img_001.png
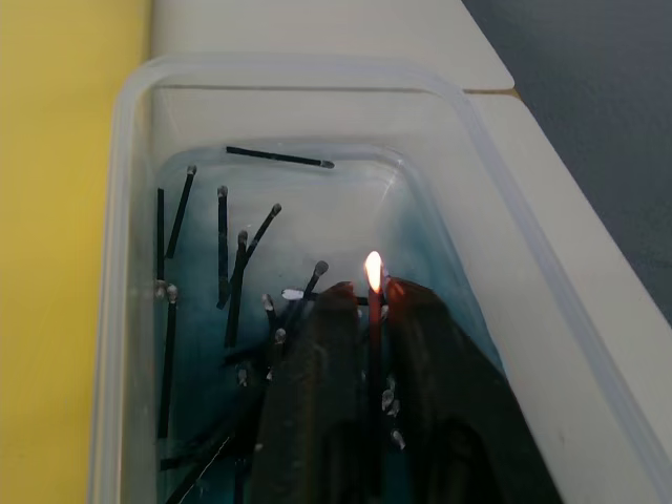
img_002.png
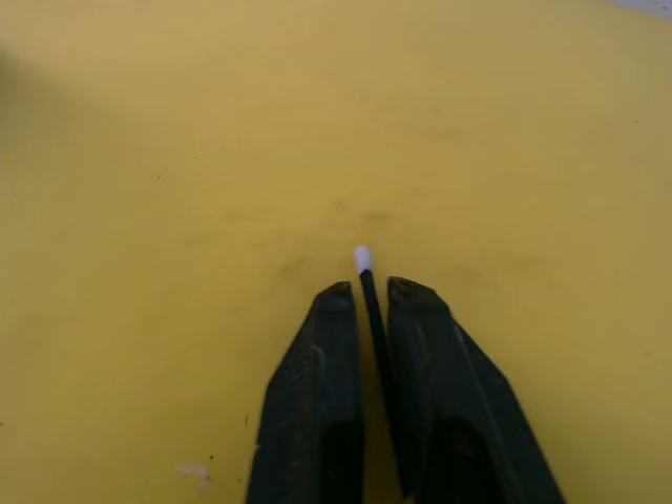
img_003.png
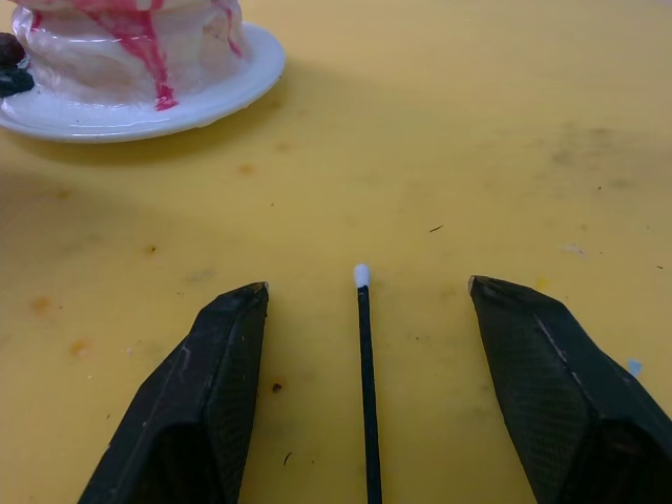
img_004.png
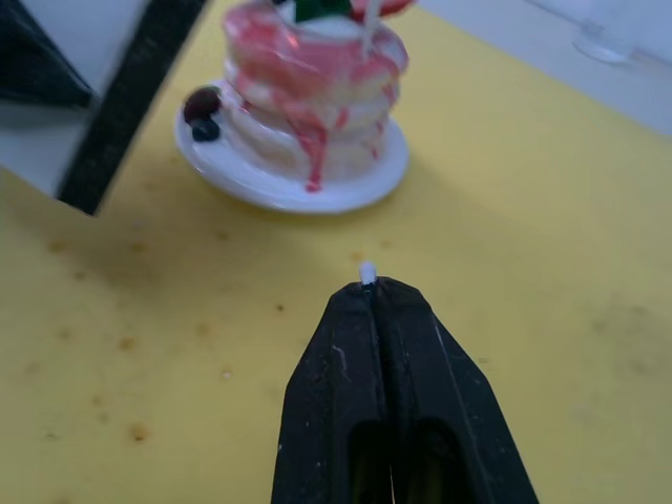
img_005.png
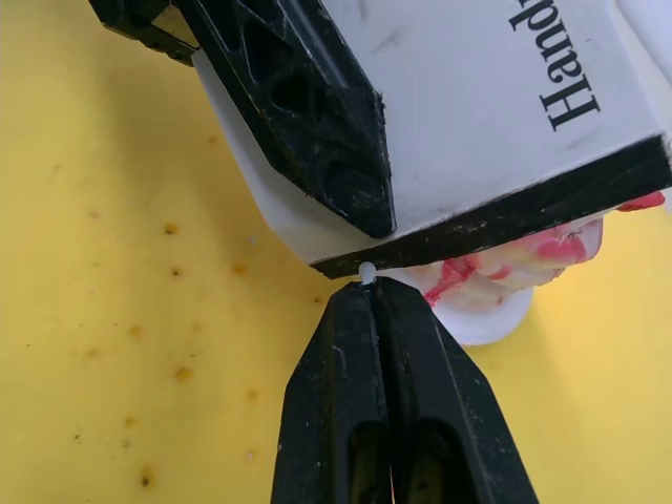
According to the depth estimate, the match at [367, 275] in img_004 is 10.1 cm from the camera.
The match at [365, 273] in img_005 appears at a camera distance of 10.5 cm.
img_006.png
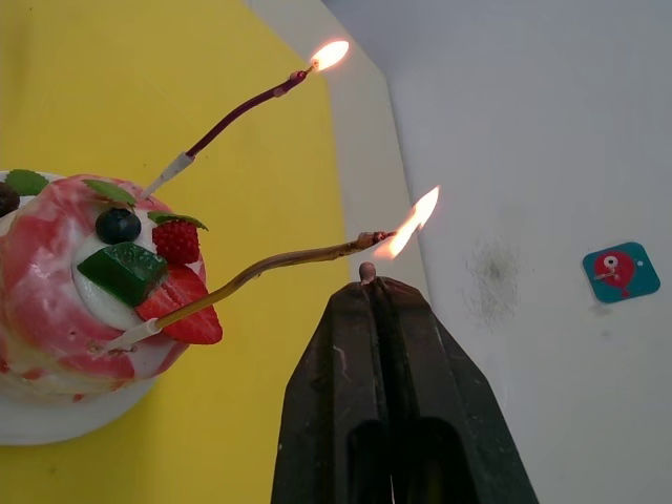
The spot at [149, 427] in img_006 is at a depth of 21.5 cm.
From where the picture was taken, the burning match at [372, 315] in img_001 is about 8.5 cm away.
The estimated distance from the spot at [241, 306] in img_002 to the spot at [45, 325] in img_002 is 4.5 cm.
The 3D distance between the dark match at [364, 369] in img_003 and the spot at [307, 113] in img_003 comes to 11.8 cm.
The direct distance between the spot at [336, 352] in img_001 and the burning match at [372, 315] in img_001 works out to 1.8 cm.
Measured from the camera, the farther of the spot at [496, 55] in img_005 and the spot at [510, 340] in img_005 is the spot at [510, 340] in img_005.
